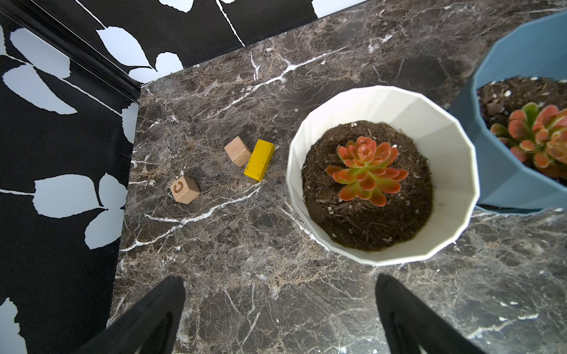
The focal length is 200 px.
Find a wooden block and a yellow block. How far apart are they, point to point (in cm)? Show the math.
Wooden block: pixel (184, 188), depth ≈ 31.6 cm
Yellow block: pixel (262, 152), depth ≈ 31.3 cm
Gap in the image plane ≈ 13.6 cm
Depth gap = 31.6 − 31.3 = 0.3 cm
Total distance = √(gap in the image plane² + depth gap²) = √(13.6² + 0.3²) = 13.6 cm
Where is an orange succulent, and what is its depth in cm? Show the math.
Location: (369, 178)
Edges: (362, 199), (372, 139)
Size in pixels = √((372 − 362)² + (199 − 139)²) = 61 px
Physical size ≈ 5.2 cm
Depth = focal length × physical size ÷ size in pixels = 200 × 5.2 ÷ 61 = 17.0 cm
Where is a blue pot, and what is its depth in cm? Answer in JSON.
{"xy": [506, 182], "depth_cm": 15.0}
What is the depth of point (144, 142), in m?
0.412
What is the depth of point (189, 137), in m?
0.383
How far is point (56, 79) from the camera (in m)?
0.357
